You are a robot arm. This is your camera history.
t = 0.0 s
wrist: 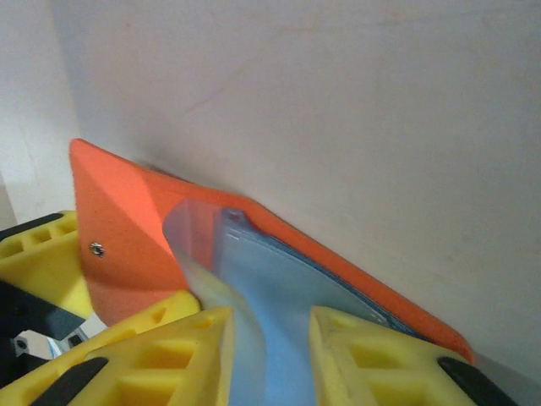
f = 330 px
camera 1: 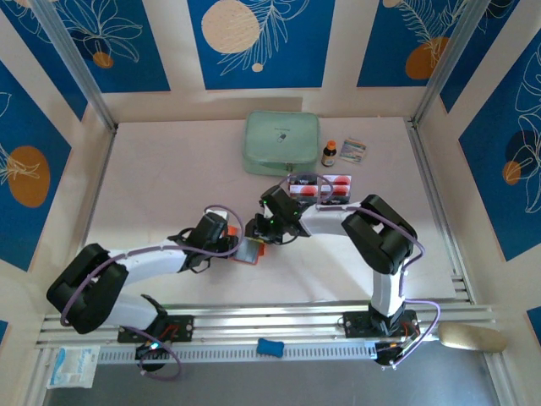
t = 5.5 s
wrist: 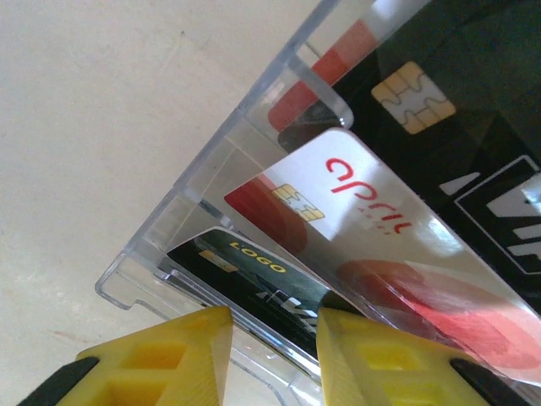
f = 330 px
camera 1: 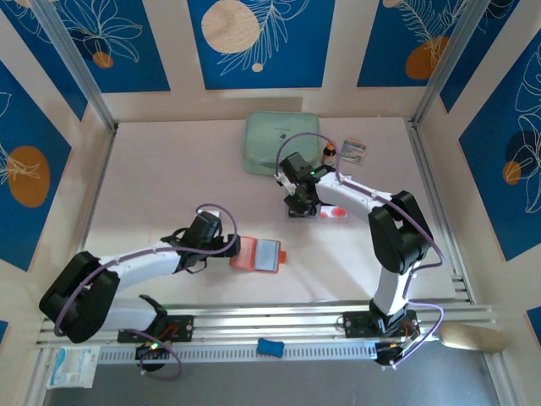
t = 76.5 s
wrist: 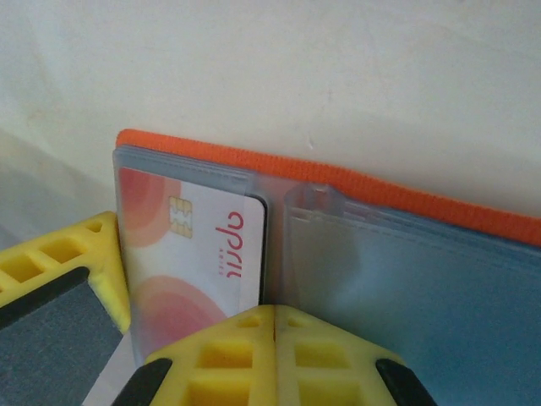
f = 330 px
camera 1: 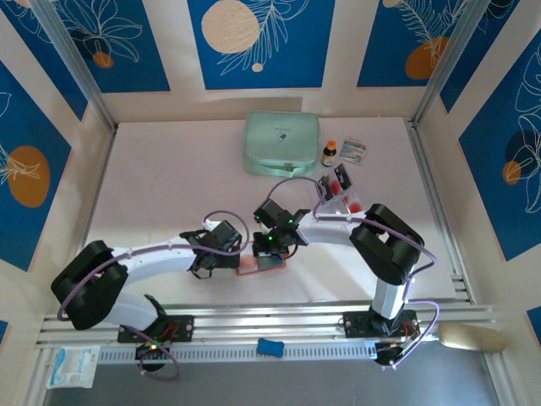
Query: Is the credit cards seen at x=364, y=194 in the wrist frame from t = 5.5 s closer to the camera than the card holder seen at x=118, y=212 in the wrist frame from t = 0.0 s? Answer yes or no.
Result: Yes
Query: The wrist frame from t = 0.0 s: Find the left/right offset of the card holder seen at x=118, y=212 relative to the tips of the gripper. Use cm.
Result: left 6.0
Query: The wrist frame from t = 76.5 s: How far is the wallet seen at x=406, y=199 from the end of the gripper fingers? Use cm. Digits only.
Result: 5.0
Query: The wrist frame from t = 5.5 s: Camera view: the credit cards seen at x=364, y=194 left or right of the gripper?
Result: right
